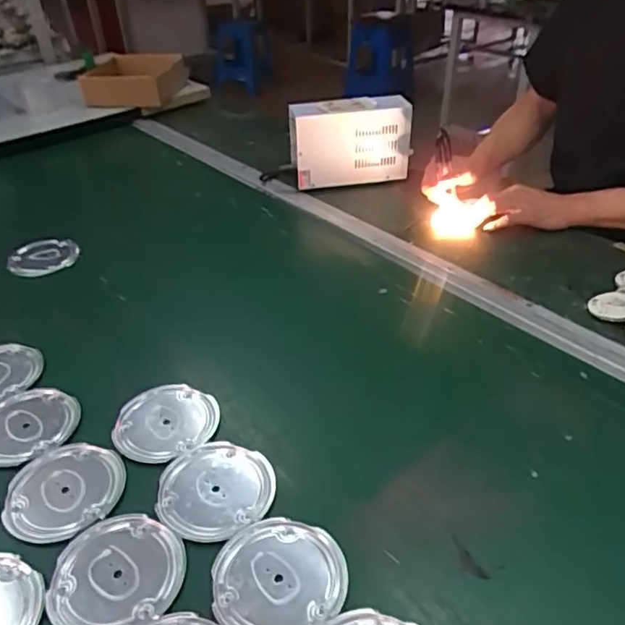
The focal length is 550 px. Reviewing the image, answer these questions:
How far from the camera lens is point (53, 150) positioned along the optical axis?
123.5 centimetres

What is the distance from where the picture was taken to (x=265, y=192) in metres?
1.025

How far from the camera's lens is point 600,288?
0.742 m

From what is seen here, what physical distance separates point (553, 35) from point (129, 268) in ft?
3.022

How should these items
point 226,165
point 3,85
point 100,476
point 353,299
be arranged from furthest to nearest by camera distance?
1. point 3,85
2. point 226,165
3. point 353,299
4. point 100,476

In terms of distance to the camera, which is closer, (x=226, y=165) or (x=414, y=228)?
(x=414, y=228)

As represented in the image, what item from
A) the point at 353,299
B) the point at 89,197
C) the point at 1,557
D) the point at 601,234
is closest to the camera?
the point at 1,557

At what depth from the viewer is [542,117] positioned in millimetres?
1052

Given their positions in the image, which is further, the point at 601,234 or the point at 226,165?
the point at 226,165

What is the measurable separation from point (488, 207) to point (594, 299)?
0.230 metres

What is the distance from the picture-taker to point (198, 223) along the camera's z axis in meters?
1.141

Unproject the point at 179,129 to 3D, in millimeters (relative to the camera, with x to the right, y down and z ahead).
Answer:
(-306, -419, 1299)

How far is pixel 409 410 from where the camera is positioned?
582 mm

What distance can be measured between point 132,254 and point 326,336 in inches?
26.03

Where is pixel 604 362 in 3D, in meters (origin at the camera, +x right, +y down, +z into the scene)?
(0.330, 0.056, 0.626)

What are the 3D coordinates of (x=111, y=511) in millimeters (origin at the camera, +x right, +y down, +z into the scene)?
(-181, 179, 487)

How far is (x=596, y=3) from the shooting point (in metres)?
0.872

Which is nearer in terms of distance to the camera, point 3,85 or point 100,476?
point 100,476

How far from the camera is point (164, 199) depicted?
1199 mm

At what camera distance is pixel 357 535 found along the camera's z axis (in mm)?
463

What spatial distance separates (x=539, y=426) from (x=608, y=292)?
261 mm

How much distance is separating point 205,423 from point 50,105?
1.088 m

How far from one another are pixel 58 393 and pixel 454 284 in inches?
20.26
